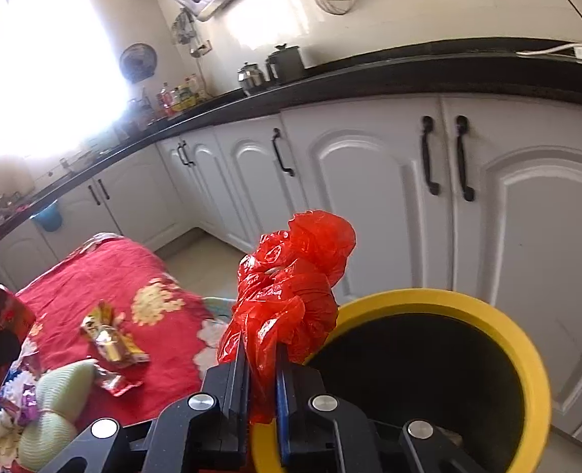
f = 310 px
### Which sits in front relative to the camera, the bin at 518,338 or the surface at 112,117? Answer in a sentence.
In this photo, of the bin at 518,338 and the surface at 112,117, the one closer to the camera is the bin at 518,338.

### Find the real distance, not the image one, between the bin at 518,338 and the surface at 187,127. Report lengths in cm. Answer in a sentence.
A string stretched from the bin at 518,338 to the surface at 187,127 would measure 118.3 cm.

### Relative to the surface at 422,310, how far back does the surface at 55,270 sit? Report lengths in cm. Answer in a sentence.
The camera's distance to the surface at 55,270 is greater than its distance to the surface at 422,310 by 29.6 cm.

